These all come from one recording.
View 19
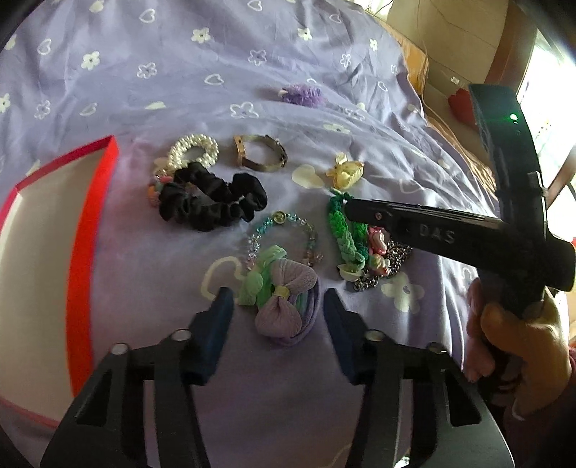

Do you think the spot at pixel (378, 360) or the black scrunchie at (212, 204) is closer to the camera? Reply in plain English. Going with the spot at pixel (378, 360).
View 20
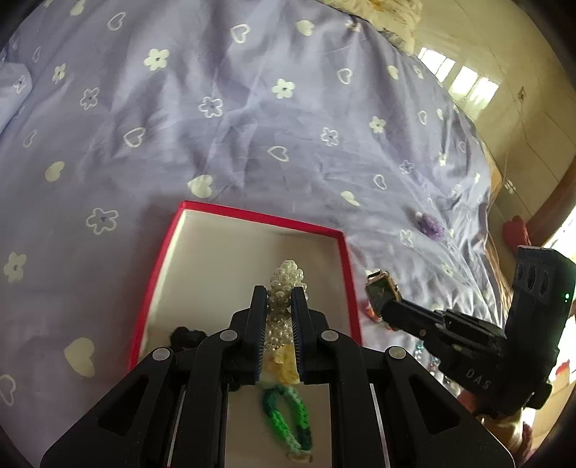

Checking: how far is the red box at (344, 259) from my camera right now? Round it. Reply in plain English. It's about 27 centimeters away.
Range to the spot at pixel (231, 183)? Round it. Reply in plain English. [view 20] It's roughly 31 centimeters from the lens.
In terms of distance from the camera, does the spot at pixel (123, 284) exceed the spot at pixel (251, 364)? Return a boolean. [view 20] True
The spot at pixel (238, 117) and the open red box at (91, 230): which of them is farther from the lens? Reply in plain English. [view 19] The spot at pixel (238, 117), it's more distant.
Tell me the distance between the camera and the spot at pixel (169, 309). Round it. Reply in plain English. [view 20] Somewhere near 19 centimeters.
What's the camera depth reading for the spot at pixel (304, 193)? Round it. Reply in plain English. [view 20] The camera is 33 centimeters from the spot at pixel (304, 193).
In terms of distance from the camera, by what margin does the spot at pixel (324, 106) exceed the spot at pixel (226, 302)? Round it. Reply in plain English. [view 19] 26 centimeters, approximately.
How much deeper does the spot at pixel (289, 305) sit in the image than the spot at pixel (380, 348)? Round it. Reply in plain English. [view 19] Depth difference is 5 centimeters.
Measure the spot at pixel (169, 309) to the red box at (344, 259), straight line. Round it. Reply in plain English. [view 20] roughly 21 centimeters
